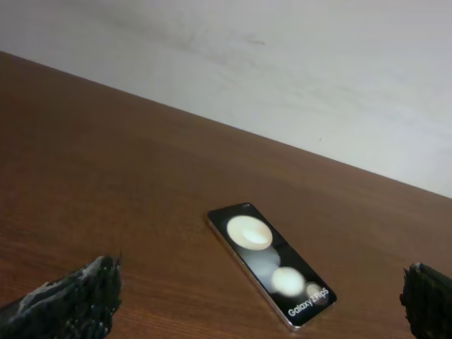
In the end effector's frame, what displacement reaches the phone near (299, 296) (centimetres)? A rough figure will do. Return JSON. Use signs: + is right and up and forward. Answer: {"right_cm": 3, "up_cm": -18, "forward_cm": 15}
